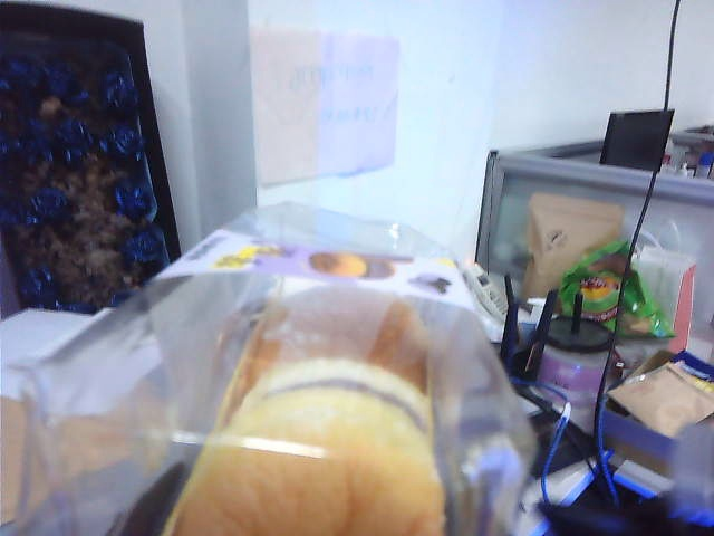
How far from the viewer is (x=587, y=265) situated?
1.056 meters

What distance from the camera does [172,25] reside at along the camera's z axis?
78.2 centimetres

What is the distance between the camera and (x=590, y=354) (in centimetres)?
94.9

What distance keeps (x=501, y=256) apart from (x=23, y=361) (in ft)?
3.841

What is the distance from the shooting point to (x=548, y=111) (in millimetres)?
1543

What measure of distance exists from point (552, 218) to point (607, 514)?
0.931m

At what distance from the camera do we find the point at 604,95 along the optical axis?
1.784 metres

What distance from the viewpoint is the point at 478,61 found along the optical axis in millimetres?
1037

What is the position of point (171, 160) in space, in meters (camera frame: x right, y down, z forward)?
(-0.323, -0.181, 0.842)

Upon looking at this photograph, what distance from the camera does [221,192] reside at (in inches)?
32.45

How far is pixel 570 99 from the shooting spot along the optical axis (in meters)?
1.621

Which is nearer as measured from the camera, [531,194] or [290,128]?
[290,128]

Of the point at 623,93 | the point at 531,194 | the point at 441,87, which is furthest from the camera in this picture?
the point at 623,93

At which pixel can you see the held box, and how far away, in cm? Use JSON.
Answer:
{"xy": [73, 168], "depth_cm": 67.3}

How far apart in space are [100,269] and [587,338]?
84.8 cm

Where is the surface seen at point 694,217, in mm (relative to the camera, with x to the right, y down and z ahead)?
(678, -108, 1053)

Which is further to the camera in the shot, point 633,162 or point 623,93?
point 623,93

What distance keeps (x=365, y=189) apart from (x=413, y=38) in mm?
273
